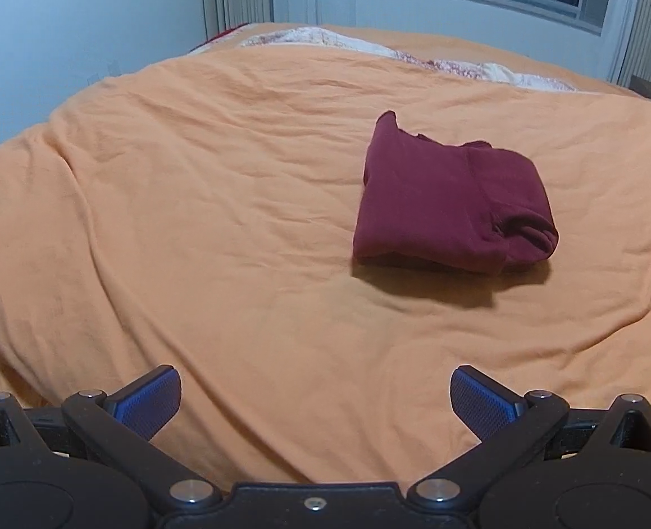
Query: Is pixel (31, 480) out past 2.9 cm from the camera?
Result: yes
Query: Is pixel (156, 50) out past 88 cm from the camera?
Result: yes
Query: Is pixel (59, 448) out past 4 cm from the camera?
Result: yes
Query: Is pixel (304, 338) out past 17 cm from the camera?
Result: yes
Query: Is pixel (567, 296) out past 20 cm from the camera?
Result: yes
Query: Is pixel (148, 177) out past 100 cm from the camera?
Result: no
